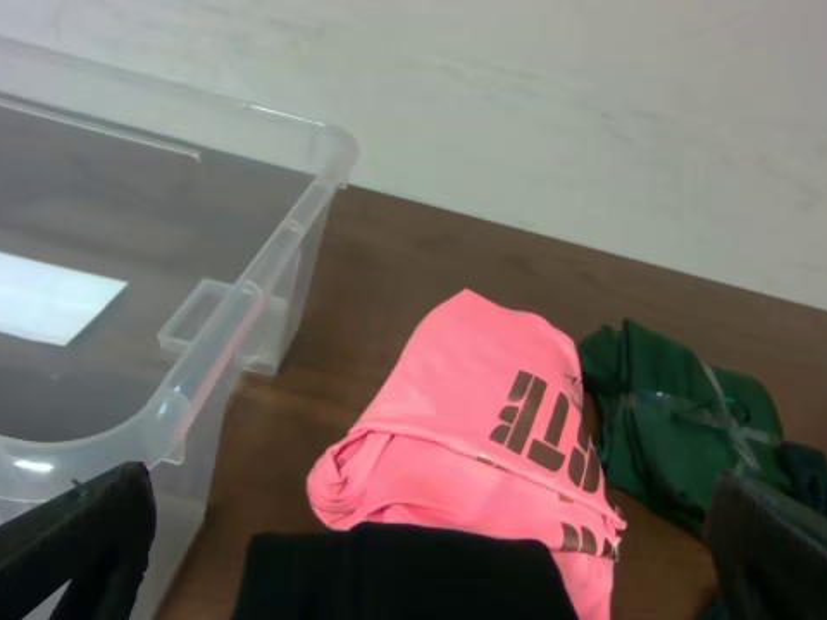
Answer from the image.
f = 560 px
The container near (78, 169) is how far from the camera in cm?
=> Maybe 36.8cm.
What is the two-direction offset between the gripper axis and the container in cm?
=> Jog 23.6cm to the left and 0.2cm up.
